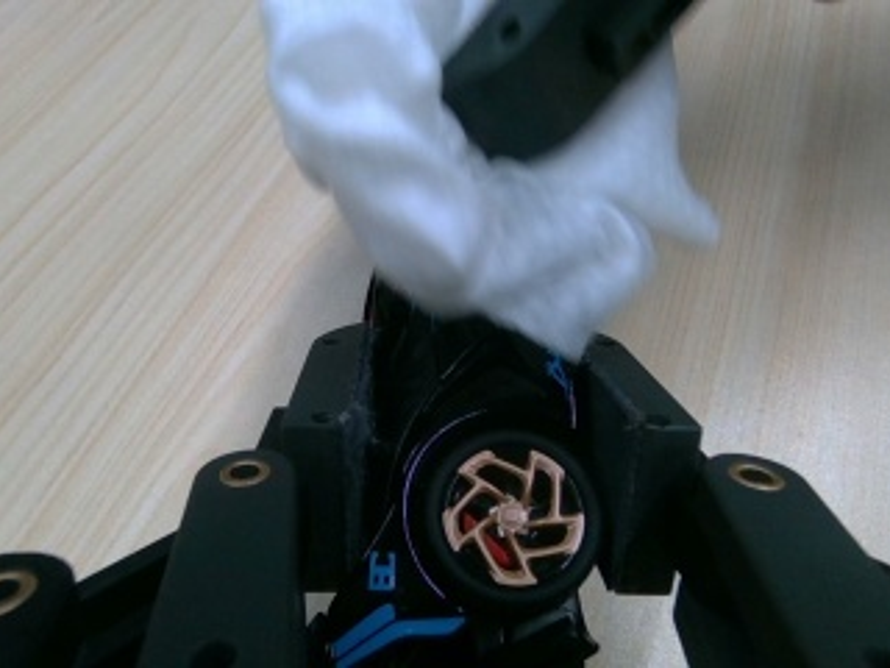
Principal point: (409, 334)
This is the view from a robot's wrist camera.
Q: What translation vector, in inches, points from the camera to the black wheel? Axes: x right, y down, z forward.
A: 0.4, 0.8, 2.8
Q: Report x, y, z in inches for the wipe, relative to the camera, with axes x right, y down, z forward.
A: 0.5, -0.5, 3.2
